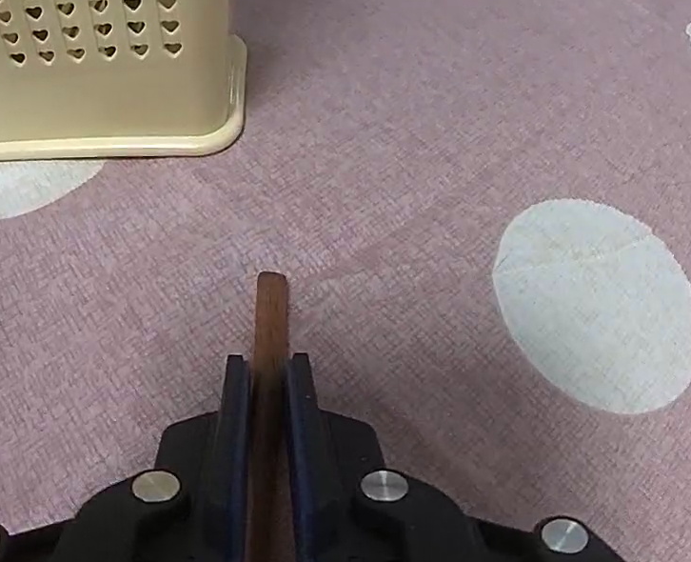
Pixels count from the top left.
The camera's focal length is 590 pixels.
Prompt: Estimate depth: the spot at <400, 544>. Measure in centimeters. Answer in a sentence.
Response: In camera coordinates, the spot at <400, 544> has a depth of 7.3 centimetres.

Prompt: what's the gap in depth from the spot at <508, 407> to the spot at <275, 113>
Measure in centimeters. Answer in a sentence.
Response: Behind the spot at <508, 407>, at a greater camera distance, sits the spot at <275, 113>, by 4.7 centimetres.

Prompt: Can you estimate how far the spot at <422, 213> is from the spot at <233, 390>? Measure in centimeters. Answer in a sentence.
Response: The actual distance between the spot at <233, 390> and the spot at <422, 213> is close to 8.2 centimetres.

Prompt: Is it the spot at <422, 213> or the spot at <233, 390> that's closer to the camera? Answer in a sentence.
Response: Of the spot at <422, 213> and the spot at <233, 390>, the camera is closer to the spot at <233, 390>.

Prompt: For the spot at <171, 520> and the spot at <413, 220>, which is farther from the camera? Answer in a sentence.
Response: Between the spot at <171, 520> and the spot at <413, 220>, the object deeper in the scene is the spot at <413, 220>.

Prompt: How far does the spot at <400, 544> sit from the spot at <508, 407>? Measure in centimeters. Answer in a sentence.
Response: Taking depth into account, the spot at <508, 407> and the spot at <400, 544> are 7.1 centimetres apart.

